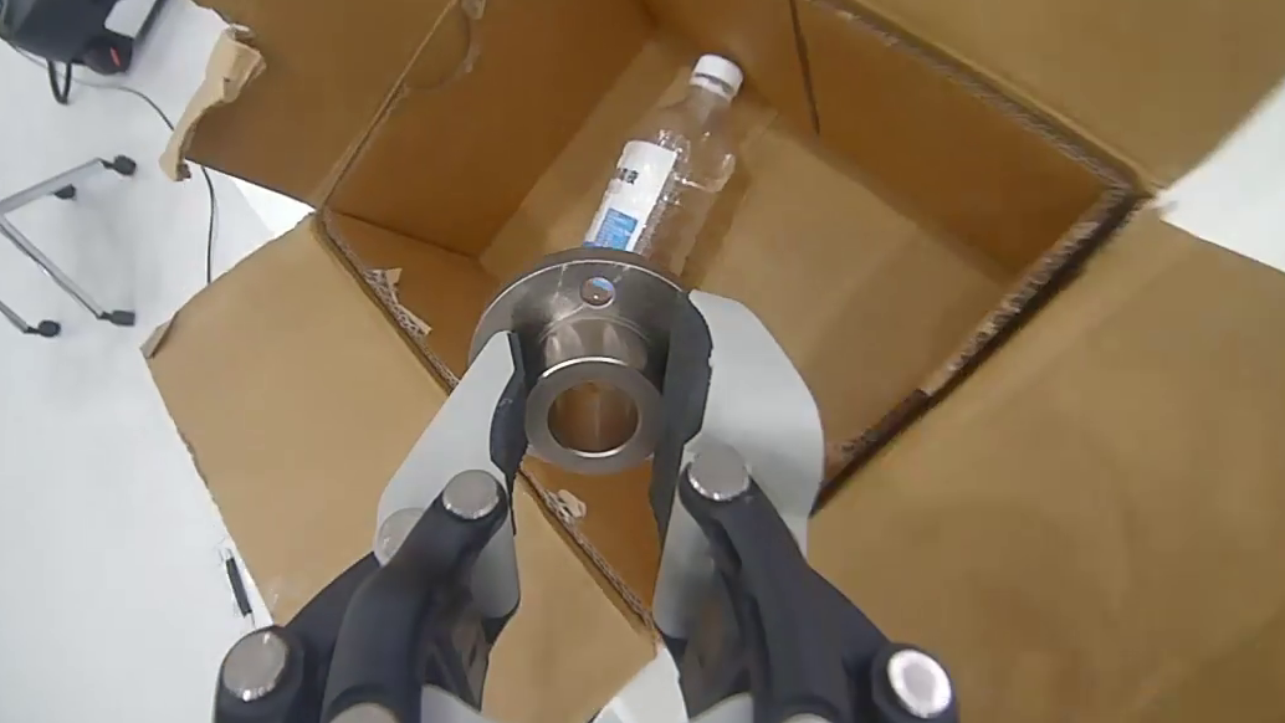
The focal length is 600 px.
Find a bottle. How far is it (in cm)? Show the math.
Pixel: (675, 163)
Endpoints: (629, 140), (726, 182)
Size in pixels = sqrt((726 - 629)**2 + (182 - 140)**2) = 106 px
Real size ~ 7.1 cm
Depth = focal length * real size / size in pixels = 600 * 7.1 / 106 = 40.2 cm
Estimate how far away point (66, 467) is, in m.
1.804
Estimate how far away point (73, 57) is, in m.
1.608
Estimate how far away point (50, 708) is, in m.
1.735
